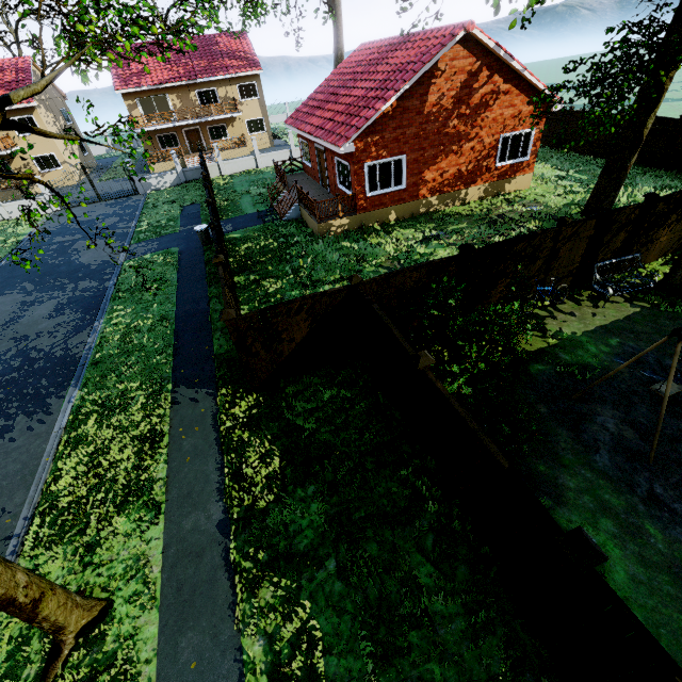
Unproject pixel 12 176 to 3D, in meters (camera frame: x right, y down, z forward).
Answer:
(-4.29, -2.15, 4.45)

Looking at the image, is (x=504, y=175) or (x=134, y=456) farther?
(x=504, y=175)

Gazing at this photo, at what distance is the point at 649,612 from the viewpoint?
4750 mm

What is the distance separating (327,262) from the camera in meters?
13.6

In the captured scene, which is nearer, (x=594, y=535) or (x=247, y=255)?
(x=594, y=535)

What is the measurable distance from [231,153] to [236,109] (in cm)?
436

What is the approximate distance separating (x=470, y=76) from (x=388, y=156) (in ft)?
14.7

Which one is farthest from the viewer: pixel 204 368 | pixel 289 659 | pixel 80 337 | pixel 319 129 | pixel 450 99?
pixel 319 129

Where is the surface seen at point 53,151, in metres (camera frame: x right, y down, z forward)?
(-27.08, -17.84, 32.16)

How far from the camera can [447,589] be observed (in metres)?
5.28

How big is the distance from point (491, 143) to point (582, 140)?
877 centimetres

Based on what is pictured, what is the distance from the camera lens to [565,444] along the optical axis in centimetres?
680

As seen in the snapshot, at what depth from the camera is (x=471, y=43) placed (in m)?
13.5

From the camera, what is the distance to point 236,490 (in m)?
7.03

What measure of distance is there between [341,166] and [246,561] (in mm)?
15990

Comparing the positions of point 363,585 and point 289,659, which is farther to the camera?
point 363,585

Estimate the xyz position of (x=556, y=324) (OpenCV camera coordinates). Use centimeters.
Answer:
(612, -47, 966)

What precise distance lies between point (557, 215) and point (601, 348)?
9.35m

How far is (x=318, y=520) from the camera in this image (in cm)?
632

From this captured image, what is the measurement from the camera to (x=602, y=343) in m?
8.91

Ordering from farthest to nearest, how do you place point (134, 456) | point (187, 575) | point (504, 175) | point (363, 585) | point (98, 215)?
point (98, 215), point (504, 175), point (134, 456), point (187, 575), point (363, 585)

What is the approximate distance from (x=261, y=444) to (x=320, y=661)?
3.93 metres

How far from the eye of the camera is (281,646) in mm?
5051
